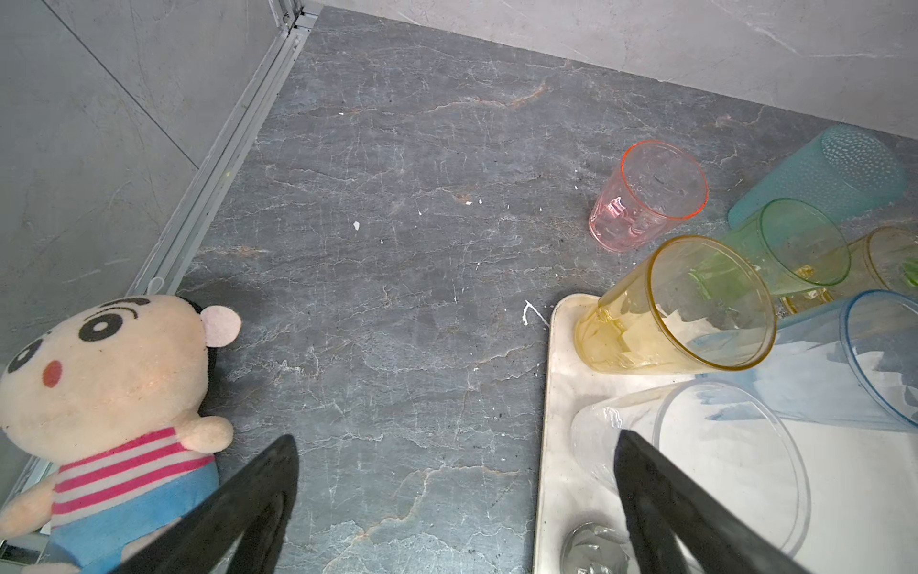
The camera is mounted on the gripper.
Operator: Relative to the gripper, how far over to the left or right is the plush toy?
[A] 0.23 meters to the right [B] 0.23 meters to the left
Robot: [B]
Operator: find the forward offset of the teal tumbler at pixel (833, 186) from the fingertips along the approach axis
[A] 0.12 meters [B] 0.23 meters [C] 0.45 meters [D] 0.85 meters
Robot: [B]
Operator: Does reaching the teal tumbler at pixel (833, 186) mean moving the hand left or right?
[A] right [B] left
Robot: [A]
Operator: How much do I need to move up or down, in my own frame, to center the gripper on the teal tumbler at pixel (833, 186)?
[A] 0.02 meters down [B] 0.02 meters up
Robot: [B]
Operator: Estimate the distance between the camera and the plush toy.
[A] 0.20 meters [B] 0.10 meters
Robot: [A]
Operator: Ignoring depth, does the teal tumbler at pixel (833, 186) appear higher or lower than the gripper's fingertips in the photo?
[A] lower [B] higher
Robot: [B]
